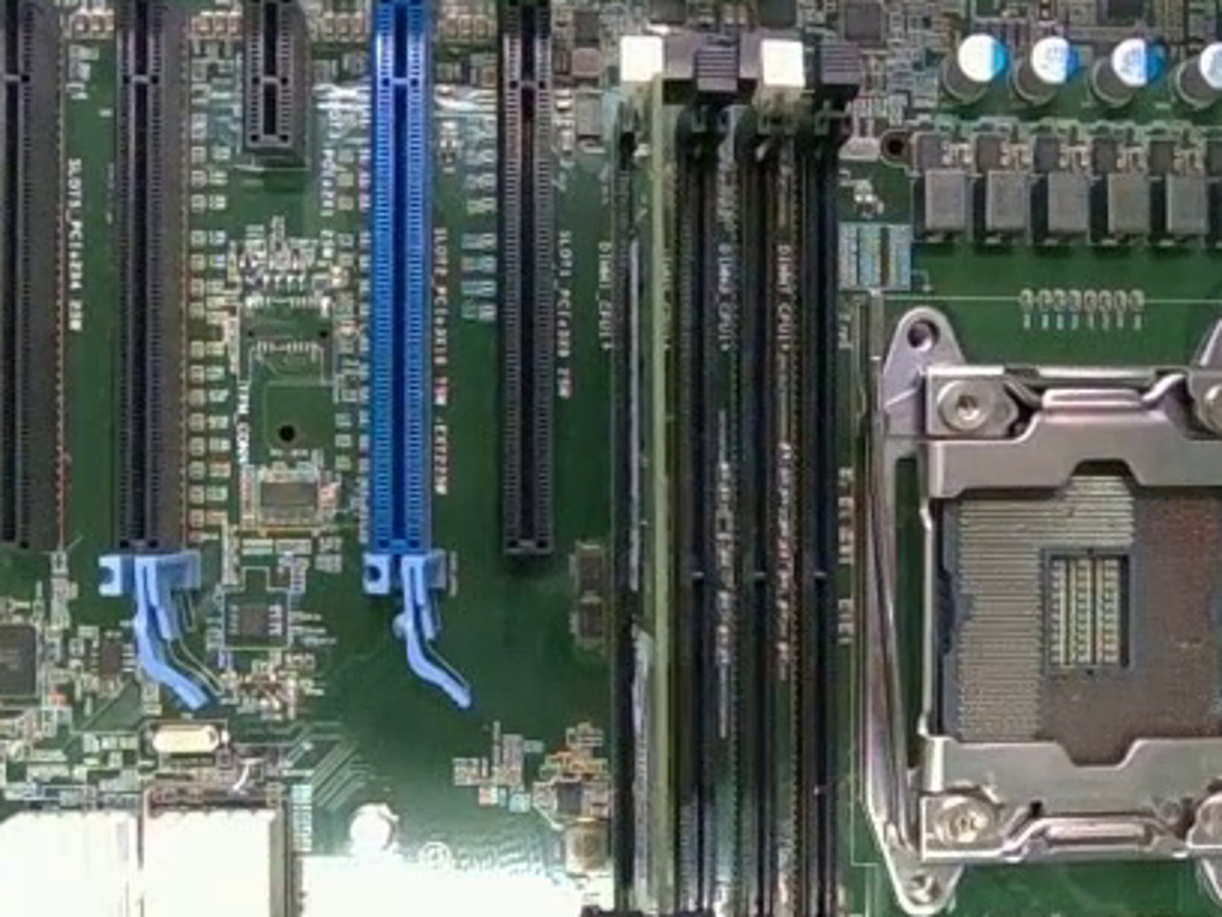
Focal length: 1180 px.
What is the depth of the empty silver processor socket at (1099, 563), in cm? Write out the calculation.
Physical size ≈ 8.3 cm
Edge pixels: (1099, 370), (1099, 858)
Apparent size = 858 - 370 = 488 px
Distance from the camera = focal length · physical size / apparent size = 1180 · 8.3 / 488 = 20.1 cm
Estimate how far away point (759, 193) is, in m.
0.199
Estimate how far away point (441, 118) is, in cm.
19.9
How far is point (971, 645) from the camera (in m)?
0.200
